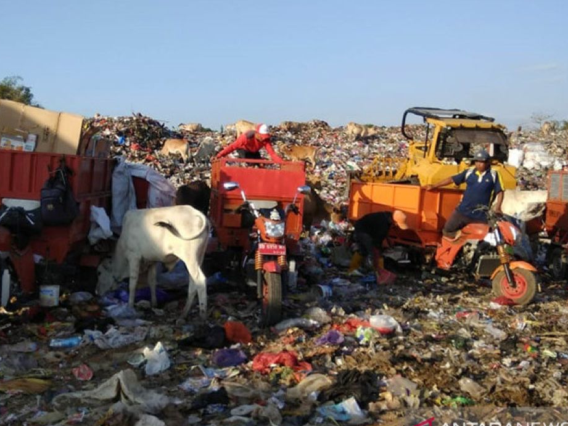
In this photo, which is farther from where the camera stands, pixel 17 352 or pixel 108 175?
pixel 108 175

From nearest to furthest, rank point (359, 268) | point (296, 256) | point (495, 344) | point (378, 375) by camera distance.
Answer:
point (378, 375)
point (495, 344)
point (296, 256)
point (359, 268)

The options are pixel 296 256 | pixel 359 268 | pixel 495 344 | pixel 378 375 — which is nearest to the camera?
pixel 378 375

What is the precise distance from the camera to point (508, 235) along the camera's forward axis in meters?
7.28

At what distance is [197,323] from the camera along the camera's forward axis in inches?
241

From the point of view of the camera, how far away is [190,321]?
6255mm

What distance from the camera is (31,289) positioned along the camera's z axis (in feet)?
20.9

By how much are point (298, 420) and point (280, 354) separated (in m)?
1.09

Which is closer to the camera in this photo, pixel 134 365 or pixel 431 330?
pixel 134 365

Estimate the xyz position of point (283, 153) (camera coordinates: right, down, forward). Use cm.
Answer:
(-2, -183, 1908)

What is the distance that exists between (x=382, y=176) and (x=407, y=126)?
53.9ft

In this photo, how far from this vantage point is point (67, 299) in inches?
260

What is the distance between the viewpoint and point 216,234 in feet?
26.5

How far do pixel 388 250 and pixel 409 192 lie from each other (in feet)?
3.03

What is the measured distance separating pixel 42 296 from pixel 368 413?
144 inches

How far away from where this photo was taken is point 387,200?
9447 millimetres

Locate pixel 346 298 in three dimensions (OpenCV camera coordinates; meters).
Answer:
(0.77, 1.05, 7.69)

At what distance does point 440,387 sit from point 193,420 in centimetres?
182

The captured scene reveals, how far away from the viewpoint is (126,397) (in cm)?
416

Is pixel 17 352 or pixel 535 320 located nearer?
pixel 17 352

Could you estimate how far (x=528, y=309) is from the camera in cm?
722

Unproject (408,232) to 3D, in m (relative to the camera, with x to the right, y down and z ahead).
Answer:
(1.83, 0.29, 9.15)

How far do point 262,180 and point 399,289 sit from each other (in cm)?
236
